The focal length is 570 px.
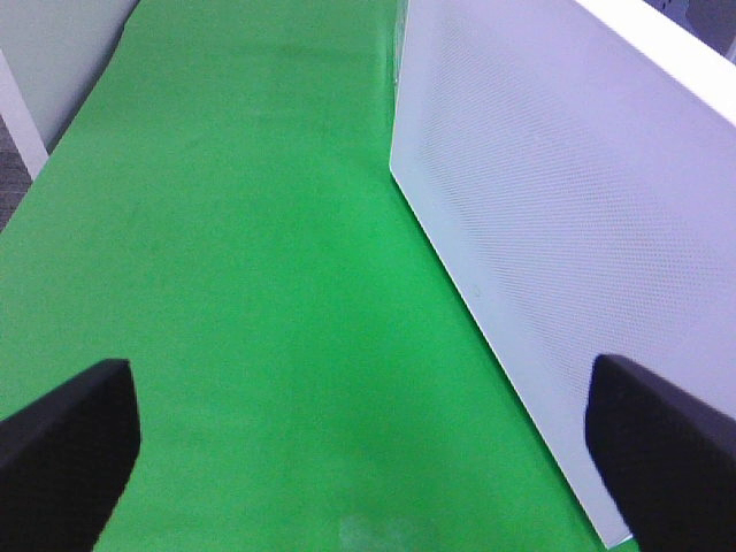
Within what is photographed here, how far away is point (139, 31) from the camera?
0.72m

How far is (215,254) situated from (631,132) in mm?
341

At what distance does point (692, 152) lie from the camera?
0.22 m

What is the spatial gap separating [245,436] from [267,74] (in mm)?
442

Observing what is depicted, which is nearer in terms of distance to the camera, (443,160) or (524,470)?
(524,470)

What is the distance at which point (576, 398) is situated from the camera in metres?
0.34

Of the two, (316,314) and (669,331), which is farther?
(316,314)

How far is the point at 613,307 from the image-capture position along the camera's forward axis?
289mm

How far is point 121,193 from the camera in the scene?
52.7cm

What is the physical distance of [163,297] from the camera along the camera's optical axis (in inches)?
17.75

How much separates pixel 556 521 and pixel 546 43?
0.918ft

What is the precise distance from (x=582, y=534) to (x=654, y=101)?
0.851 feet

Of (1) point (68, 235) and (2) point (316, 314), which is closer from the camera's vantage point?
(2) point (316, 314)

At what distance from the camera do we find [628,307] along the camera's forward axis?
0.28m

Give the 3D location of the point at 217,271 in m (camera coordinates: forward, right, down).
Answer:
(0.470, -0.122, 0.017)

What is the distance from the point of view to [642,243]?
0.26 metres

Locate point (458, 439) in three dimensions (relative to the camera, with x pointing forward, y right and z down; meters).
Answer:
(0.383, 0.062, 0.127)
